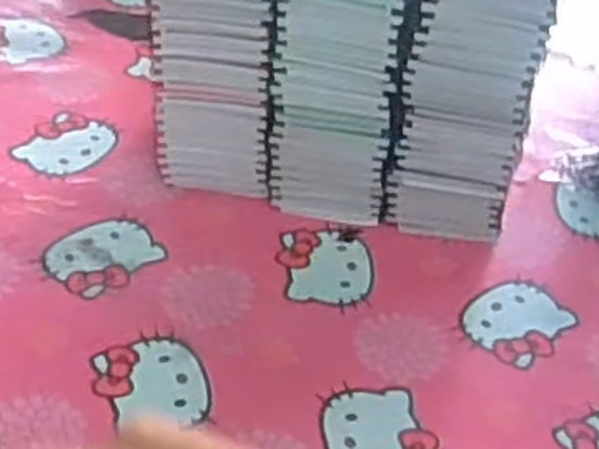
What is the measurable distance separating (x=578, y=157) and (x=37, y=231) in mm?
472

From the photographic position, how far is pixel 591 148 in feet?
2.853

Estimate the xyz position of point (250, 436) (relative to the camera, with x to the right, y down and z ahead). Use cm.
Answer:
(-3.1, 13.7, 65.2)

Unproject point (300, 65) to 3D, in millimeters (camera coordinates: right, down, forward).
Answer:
(1, -117, 713)

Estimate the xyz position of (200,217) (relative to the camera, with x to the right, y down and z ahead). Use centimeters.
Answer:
(-7.9, -0.7, 80.3)

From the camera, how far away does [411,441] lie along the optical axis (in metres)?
0.658

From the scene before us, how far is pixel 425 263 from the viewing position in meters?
0.784

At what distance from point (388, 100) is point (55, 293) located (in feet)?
0.929

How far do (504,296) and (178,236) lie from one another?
10.24 inches

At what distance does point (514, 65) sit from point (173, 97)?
0.863 ft

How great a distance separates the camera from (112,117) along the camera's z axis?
893mm

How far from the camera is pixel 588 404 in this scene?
0.685m

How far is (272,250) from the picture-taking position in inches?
30.69

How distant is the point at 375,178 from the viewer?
77.2 centimetres

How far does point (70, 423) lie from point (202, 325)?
114 mm

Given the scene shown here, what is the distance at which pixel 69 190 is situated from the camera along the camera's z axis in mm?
816

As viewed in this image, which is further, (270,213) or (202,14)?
(270,213)

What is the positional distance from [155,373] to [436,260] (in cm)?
24.4

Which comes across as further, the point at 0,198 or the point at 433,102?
the point at 0,198

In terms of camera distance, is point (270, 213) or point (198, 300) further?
point (270, 213)

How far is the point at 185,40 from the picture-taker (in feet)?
2.376
